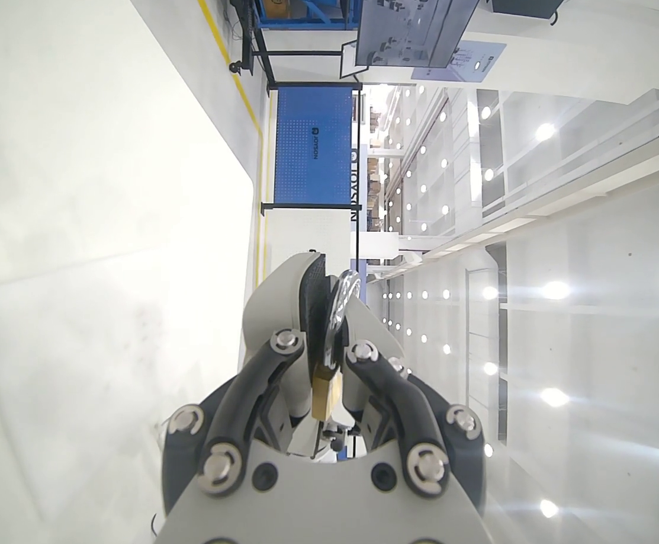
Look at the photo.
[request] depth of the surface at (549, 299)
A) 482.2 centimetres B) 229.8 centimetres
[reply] A
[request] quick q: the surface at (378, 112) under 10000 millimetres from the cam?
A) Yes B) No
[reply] A
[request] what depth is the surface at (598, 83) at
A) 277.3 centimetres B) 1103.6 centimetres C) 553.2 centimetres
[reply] A
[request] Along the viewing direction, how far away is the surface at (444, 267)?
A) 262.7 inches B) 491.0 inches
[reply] A
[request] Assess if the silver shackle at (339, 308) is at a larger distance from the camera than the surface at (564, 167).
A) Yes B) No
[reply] B
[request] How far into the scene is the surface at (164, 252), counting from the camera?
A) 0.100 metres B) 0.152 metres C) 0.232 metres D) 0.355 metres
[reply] D
